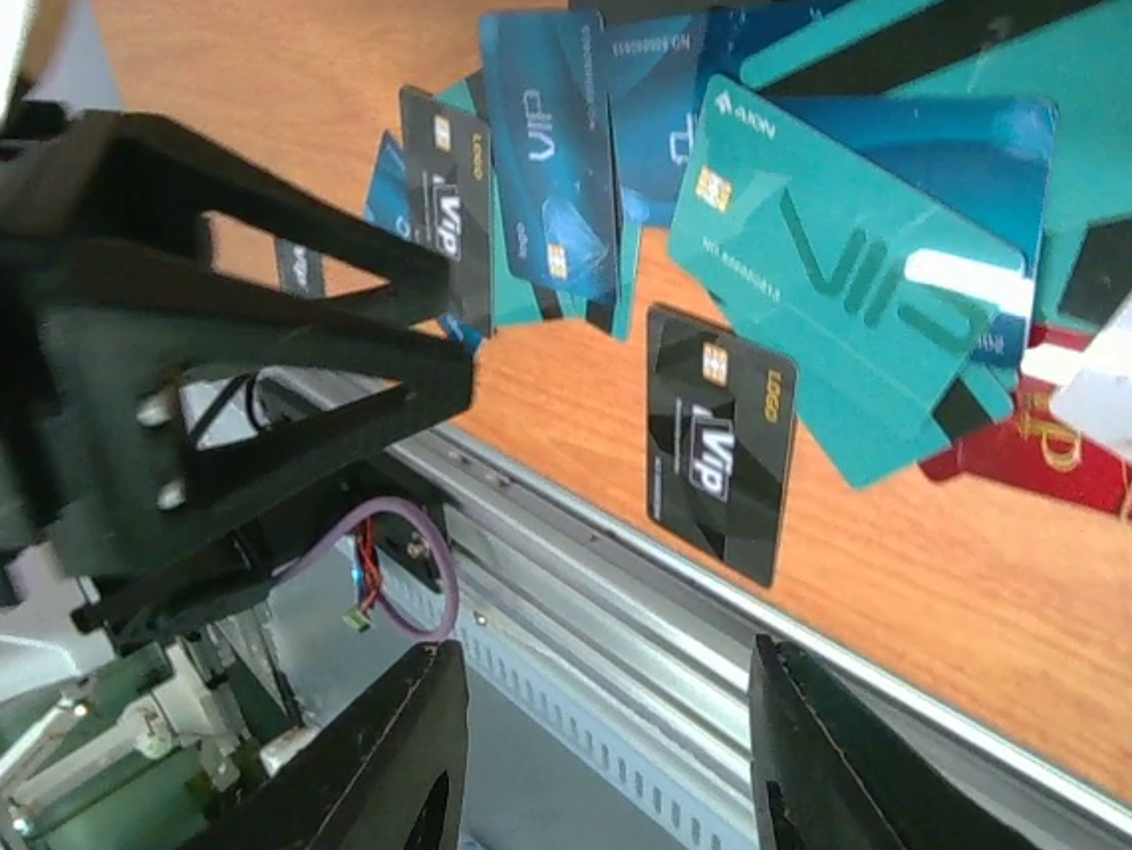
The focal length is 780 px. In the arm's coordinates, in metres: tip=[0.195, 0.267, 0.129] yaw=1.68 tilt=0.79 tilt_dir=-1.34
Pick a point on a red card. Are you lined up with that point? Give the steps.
Red card: pixel (1029, 451)
Spot straight below the gripper: (995, 366)
Error right in the picture ≈ 0.011 m
Error up in the picture ≈ -0.019 m
Picture right, in the arm's axes = (cos(yaw), sin(yaw)) = (cos(1.68), sin(1.68)) = (-0.109, 0.994)
Picture up, in the arm's axes = (-sin(yaw), cos(yaw)) = (-0.994, -0.109)
Move = error right × picture right + error up × picture up = 0.011 × (-0.109, 0.994) + (-0.019) × (-0.994, -0.109) = (0.018, 0.013) m
New position = tip + move = (0.195, 0.267) + (0.018, 0.013) = (0.213, 0.280) m
Distance to move = √(0.018² + 0.013²) = 0.022 m
Lined up (within 0.02 m)? 0.022 ≥ 0.02, so no
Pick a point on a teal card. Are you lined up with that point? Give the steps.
Teal card: pixel (831, 261)
Spot straight below the gripper: (995, 366)
Error right in the picture ≈ -0.041 m
Error up in the picture ≈ 0.013 m
Picture right, in the arm's axes = (cos(yaw), sin(yaw)) = (cos(1.68), sin(1.68)) = (-0.109, 0.994)
Picture up, in the arm's axes = (-sin(yaw), cos(yaw)) = (-0.994, -0.109)
Move = error right × picture right + error up × picture up = -0.041 × (-0.109, 0.994) + 0.013 × (-0.994, -0.109) = (-0.008, -0.042) m
New position = tip + move = (0.195, 0.267) + (-0.008, -0.042) = (0.187, 0.225) m
Distance to move = √((-0.008)² + (-0.042)²) = 0.043 m
Lined up (within 0.02 m)? 0.043 ≥ 0.02, so no
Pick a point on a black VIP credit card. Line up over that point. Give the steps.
Black VIP credit card: pixel (719, 392)
Spot straight below the gripper: (995, 366)
Error right in the picture ≈ -0.074 m
Error up in the picture ≈ -0.038 m
Picture right, in the arm's axes = (cos(yaw), sin(yaw)) = (cos(1.68), sin(1.68)) = (-0.109, 0.994)
Picture up, in the arm's axes = (-sin(yaw), cos(yaw)) = (-0.994, -0.109)
Move = error right × picture right + error up × picture up = -0.074 × (-0.109, 0.994) + (-0.038) × (-0.994, -0.109) = (0.046, -0.069) m
New position = tip + move = (0.195, 0.267) + (0.046, -0.069) = (0.241, 0.198) m
Distance to move = √(0.046² + (-0.069)²) = 0.083 m
Lined up before the move (within 0.02 m)? 0.083 ≥ 0.02, so no
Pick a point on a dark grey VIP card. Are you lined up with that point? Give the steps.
Dark grey VIP card: pixel (445, 141)
Spot straight below the gripper: (995, 366)
Error right in the picture ≈ -0.198 m
Error up in the picture ≈ 0.016 m
Picture right, in the arm's axes = (cos(yaw), sin(yaw)) = (cos(1.68), sin(1.68)) = (-0.109, 0.994)
Picture up, in the arm's axes = (-sin(yaw), cos(yaw)) = (-0.994, -0.109)
Move = error right × picture right + error up × picture up = -0.198 × (-0.109, 0.994) + 0.016 × (-0.994, -0.109) = (0.006, -0.199) m
New position = tip + move = (0.195, 0.267) + (0.006, -0.199) = (0.201, 0.068) m
Distance to move = √(0.006² + (-0.199)²) = 0.199 m
Lined up (within 0.02 m)? 0.199 ≥ 0.02, so no
